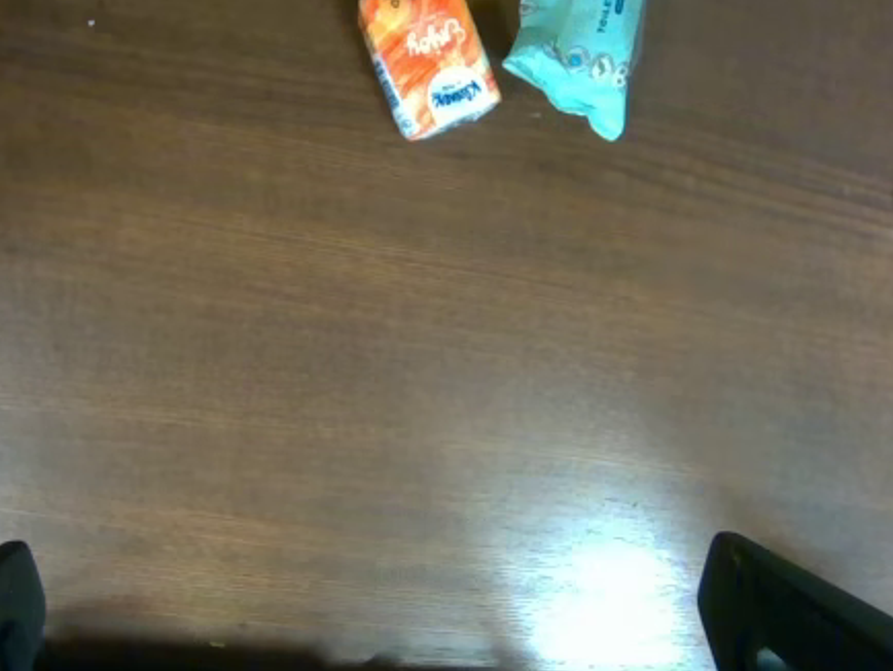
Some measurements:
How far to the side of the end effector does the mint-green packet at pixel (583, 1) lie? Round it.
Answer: Right by 4 inches
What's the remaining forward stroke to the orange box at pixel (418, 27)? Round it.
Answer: ~12 inches
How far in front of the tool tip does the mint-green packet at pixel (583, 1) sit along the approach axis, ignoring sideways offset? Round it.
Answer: ~12 inches
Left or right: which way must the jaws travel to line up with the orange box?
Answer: Right
